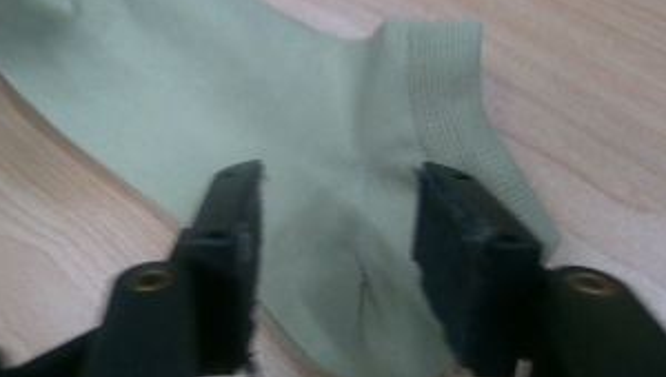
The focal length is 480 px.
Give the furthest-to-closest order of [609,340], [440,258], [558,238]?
[558,238] → [440,258] → [609,340]

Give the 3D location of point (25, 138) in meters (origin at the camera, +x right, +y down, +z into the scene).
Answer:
(-0.105, -0.017, 0.156)

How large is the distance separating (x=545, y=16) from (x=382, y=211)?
94mm

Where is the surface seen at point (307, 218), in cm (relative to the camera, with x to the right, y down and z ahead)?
(-0.7, 0.7, 11.8)

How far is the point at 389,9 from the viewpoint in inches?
6.38

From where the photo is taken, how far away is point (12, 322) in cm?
13.6

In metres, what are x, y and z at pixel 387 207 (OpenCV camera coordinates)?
(0.012, 0.004, 0.111)

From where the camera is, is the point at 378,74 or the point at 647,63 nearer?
the point at 378,74

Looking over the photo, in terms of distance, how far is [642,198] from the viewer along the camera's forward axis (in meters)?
0.14

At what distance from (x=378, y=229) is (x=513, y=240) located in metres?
0.04

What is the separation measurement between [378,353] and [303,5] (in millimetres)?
118

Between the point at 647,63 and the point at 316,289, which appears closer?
the point at 316,289

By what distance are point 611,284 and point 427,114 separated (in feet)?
0.15

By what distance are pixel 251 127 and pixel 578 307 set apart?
9.4cm

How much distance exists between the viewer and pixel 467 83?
10.3 centimetres

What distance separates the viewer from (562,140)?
14.4cm

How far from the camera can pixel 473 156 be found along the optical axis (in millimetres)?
101

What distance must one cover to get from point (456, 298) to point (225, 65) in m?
0.10

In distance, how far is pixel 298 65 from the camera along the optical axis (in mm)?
141

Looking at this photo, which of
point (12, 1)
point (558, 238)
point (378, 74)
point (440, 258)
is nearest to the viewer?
point (440, 258)

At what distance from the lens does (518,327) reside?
0.248 ft

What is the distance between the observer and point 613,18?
0.16 meters

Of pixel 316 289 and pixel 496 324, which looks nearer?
pixel 496 324
